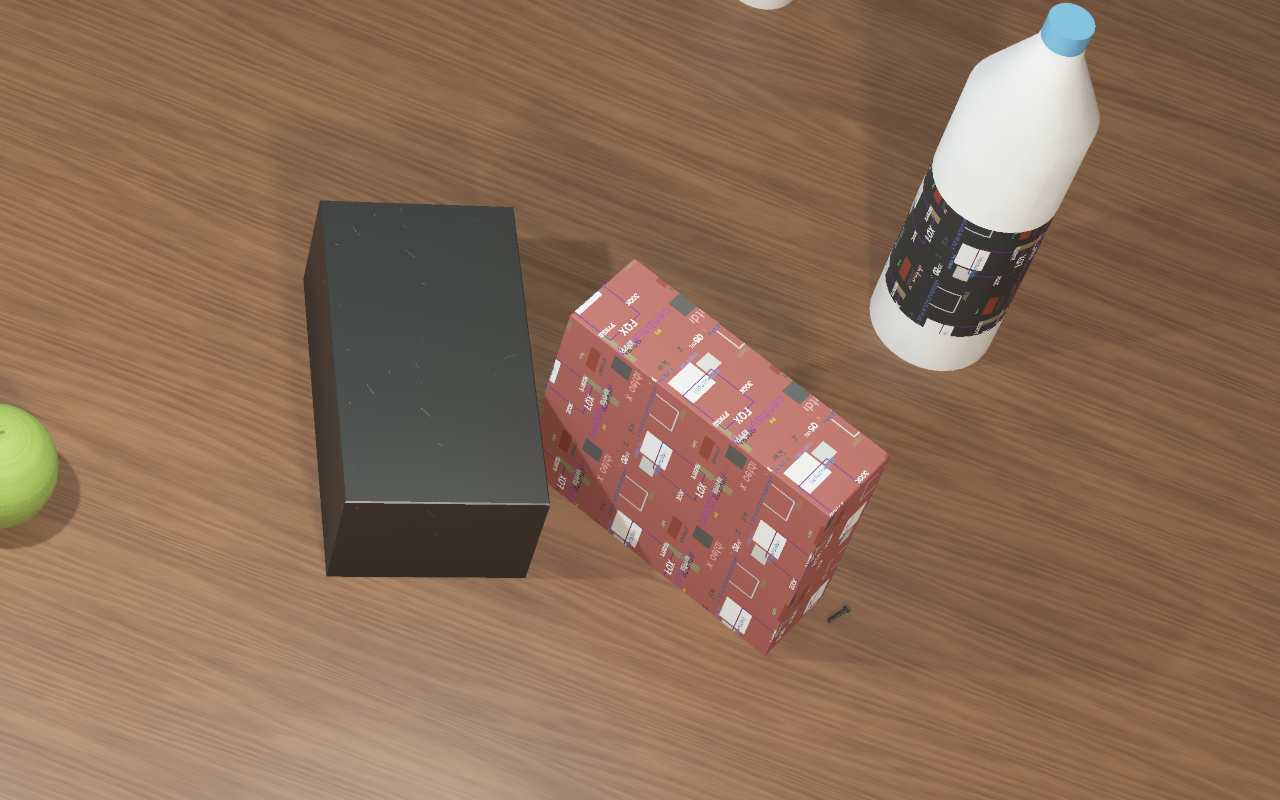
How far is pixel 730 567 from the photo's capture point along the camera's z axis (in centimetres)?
204.1

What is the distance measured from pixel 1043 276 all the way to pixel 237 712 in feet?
2.231

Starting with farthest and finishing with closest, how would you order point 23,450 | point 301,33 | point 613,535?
point 301,33 → point 613,535 → point 23,450

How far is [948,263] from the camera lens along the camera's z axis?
2.150m

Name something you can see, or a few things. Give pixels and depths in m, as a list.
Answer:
- box [703,456]: 1.990 m

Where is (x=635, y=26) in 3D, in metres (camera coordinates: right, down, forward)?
(-0.003, -0.269, 2.362)

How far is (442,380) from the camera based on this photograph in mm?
2039

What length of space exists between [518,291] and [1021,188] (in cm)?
32.6

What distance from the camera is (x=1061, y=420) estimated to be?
223.6 centimetres

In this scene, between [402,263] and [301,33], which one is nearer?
[402,263]

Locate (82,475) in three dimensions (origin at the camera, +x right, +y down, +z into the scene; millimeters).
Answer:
(-348, 47, 2047)

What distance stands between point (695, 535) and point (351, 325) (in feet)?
0.825

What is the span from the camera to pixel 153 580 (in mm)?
2015

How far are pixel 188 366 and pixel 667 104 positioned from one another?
42.1cm

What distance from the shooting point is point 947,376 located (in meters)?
2.237

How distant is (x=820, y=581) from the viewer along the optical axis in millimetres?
2066

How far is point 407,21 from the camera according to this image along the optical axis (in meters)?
2.319

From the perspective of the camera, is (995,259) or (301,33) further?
(301,33)
